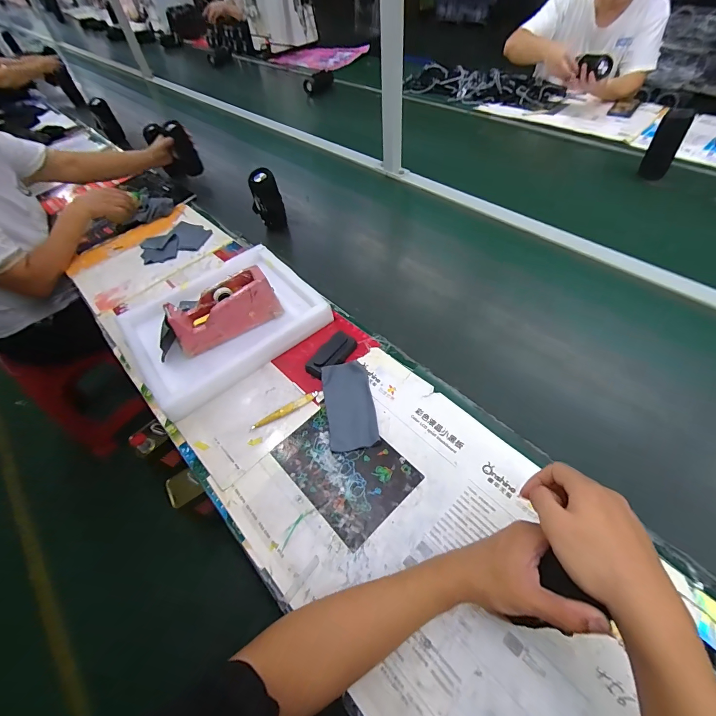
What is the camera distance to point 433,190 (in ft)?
3.70

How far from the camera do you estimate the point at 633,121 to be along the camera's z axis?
1.20 m

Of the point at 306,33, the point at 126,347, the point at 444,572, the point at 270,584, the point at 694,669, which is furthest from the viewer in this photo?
the point at 306,33

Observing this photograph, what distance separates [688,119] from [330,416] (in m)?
1.16

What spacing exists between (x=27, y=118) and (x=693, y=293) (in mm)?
2980

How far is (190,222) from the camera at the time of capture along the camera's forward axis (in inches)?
40.16

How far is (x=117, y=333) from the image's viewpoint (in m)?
0.78

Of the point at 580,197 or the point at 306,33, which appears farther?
the point at 306,33

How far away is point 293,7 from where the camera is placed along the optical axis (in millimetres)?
2041

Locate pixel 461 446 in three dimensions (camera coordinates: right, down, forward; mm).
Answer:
(161, 138, 550)

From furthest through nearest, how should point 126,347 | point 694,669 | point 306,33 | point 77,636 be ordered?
point 306,33 > point 77,636 > point 126,347 > point 694,669

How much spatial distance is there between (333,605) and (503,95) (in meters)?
1.74

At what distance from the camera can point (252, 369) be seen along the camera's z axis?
663mm

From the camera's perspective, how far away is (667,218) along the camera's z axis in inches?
42.58

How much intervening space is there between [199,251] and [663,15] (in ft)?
5.94

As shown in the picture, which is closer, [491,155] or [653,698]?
[653,698]

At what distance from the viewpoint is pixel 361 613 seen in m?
0.37

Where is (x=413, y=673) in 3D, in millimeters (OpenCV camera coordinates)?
(62, 355, 397)

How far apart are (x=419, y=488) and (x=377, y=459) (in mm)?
75

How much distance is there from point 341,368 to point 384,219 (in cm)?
66.7

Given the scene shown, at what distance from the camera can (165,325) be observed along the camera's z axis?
649mm

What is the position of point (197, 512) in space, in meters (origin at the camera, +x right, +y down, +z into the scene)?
(-0.559, 0.539, 1.232)

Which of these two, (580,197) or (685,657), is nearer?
(685,657)
